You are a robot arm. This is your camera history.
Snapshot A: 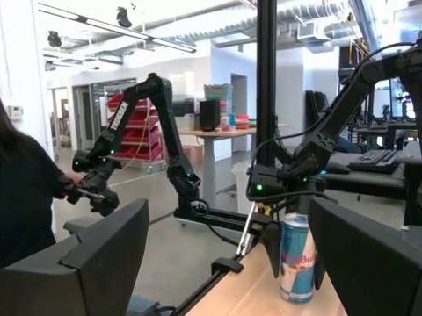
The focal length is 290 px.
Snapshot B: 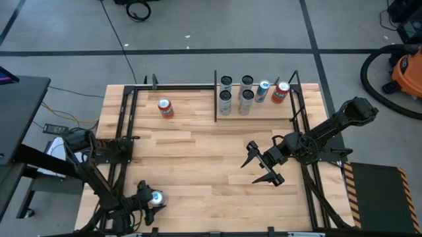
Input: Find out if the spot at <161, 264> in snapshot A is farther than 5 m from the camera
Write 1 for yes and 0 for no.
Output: 0
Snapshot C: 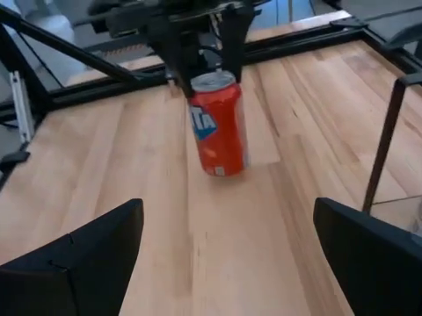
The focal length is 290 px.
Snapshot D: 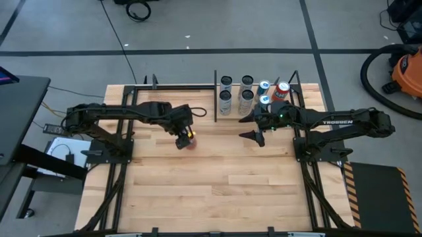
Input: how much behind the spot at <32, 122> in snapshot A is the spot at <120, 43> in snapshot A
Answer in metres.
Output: 2.61 m.
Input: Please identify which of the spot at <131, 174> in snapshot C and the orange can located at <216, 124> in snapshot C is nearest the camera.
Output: The nearer one is the orange can located at <216, 124> in snapshot C.
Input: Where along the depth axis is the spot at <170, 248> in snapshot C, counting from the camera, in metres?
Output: Close to 0.34 m.
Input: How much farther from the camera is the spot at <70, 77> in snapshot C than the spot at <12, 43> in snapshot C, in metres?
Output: by 0.20 m
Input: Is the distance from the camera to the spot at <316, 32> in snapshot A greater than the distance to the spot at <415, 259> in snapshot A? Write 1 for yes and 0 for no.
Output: 1
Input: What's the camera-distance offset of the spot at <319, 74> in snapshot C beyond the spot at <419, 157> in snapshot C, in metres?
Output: By about 0.18 m.
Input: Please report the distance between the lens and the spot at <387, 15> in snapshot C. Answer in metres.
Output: I'd say 2.55 m.
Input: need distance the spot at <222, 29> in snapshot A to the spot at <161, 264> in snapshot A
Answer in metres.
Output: I'd say 3.97 m.
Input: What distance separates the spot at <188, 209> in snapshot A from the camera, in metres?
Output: Approximately 0.81 m.
